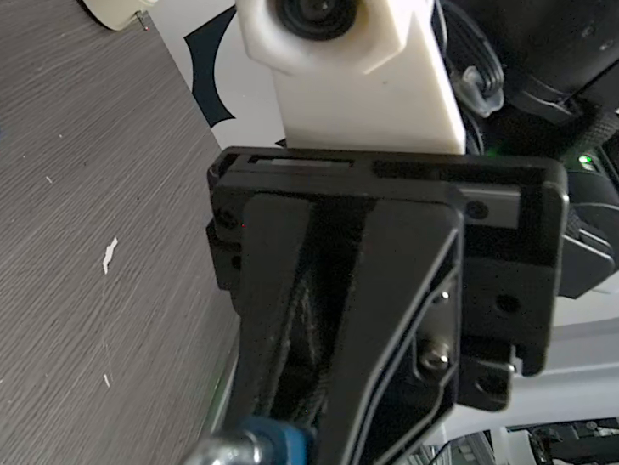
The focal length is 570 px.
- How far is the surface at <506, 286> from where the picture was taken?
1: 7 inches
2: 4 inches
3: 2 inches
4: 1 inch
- 1
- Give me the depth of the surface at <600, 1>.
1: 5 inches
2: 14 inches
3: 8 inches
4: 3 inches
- 3
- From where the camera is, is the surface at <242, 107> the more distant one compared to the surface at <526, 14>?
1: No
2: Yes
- 2
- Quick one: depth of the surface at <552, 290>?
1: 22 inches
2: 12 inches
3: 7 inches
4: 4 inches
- 3
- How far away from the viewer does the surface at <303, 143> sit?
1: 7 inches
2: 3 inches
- 1
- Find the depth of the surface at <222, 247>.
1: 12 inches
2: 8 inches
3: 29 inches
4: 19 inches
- 2
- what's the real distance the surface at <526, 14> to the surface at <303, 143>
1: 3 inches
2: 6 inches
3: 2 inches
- 1
